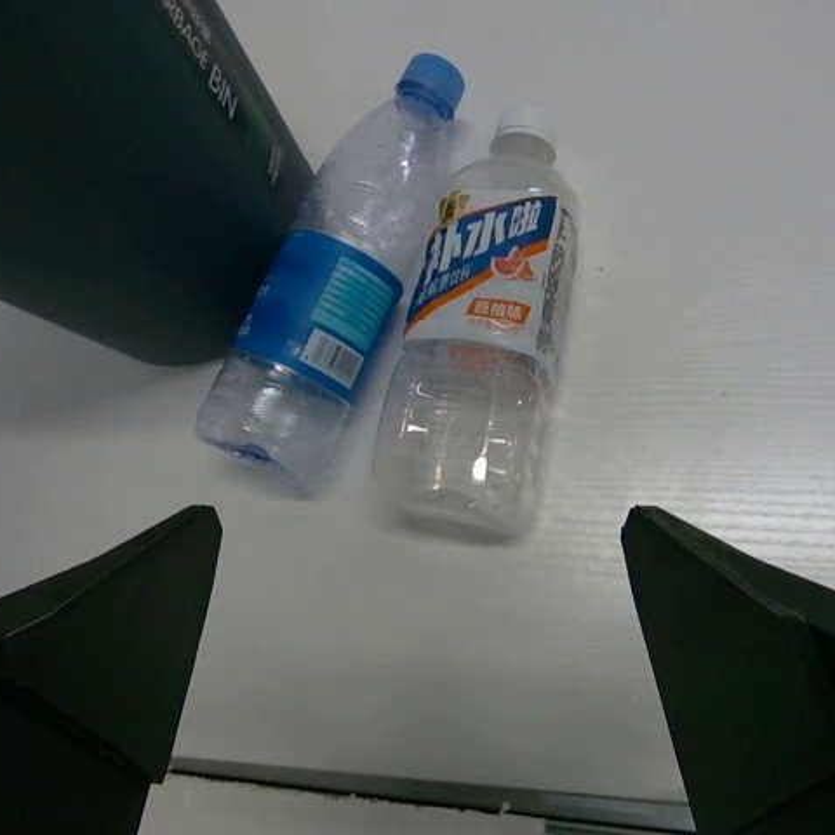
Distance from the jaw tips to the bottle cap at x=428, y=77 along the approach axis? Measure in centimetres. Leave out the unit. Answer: 27
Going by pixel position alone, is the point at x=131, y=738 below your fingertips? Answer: yes
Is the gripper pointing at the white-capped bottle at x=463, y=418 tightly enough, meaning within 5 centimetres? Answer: no
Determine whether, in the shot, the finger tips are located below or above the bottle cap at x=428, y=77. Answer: below
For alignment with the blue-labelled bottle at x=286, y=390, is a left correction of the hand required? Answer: yes
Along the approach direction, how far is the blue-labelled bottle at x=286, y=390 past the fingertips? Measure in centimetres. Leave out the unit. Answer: 13
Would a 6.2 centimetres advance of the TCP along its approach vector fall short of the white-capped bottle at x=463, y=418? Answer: yes
